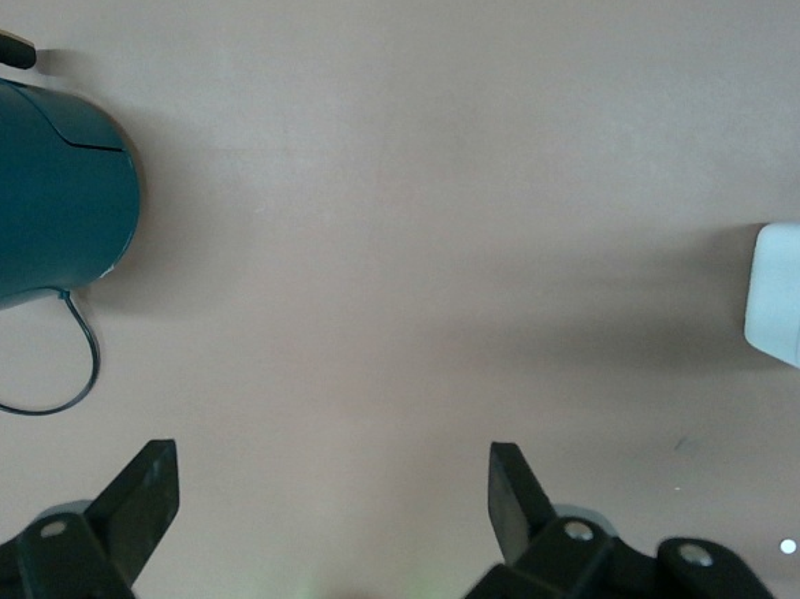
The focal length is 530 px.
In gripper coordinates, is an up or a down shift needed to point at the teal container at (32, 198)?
Up

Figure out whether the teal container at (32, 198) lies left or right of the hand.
Left

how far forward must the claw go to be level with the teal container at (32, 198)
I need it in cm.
Approximately 27.5 cm

